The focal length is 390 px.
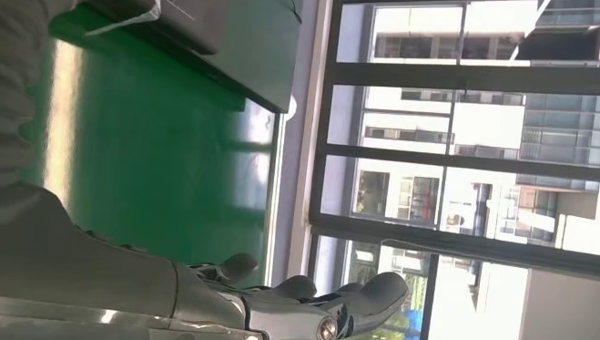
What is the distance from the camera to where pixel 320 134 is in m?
2.385

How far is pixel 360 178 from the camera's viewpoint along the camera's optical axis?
92.23 inches

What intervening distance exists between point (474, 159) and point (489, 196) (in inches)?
8.24

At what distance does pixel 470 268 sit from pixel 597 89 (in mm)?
1087

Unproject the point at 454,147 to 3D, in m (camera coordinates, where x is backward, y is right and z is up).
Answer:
(-2.160, 0.854, 0.124)

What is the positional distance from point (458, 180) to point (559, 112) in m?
0.590

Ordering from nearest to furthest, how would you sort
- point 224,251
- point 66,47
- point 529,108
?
point 66,47, point 224,251, point 529,108

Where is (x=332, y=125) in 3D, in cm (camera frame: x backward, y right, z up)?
(-236.6, 19.7, 26.5)

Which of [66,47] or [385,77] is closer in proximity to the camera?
[66,47]

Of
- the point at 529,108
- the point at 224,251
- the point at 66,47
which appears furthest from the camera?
the point at 529,108

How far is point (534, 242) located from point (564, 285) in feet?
0.833

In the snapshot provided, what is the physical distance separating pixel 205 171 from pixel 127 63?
18.6cm

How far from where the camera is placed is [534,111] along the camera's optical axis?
6.647 feet

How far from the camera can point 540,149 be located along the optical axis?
2005mm

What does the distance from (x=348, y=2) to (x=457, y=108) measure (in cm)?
91.8

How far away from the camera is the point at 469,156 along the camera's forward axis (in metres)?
2.127

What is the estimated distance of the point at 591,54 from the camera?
193.3 cm

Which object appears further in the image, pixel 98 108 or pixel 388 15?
pixel 388 15

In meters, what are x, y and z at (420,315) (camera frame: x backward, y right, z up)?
(-2.205, 0.690, -0.837)

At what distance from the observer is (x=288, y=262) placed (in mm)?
2295

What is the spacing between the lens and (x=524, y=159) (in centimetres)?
202.7

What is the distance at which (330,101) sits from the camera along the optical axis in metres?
2.368
